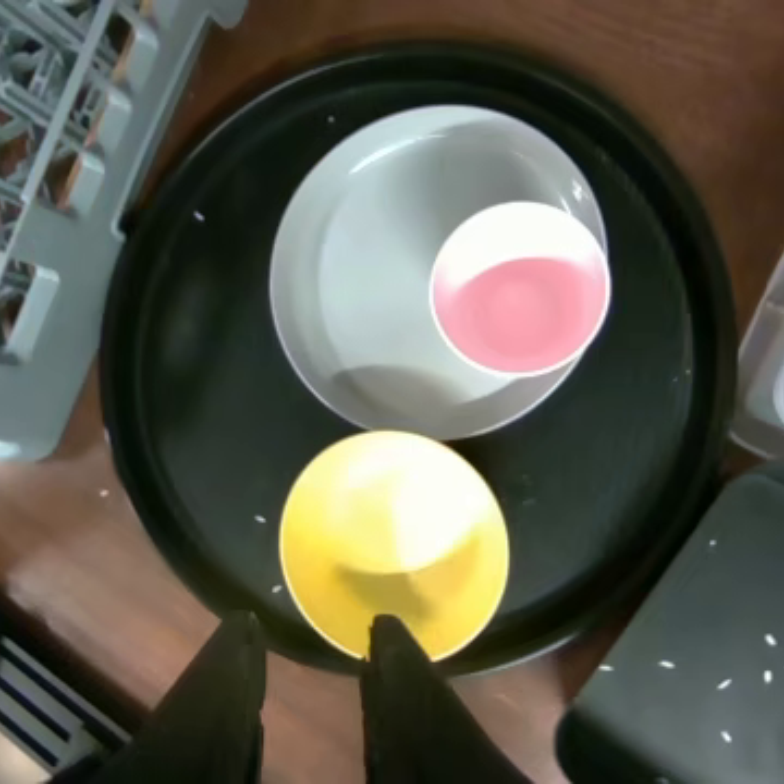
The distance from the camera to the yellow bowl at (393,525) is 40.6 centimetres.
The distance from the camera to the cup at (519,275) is 31.6 centimetres.
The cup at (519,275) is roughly 7.6 centimetres across.
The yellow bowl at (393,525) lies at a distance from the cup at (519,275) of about 16.4 centimetres.
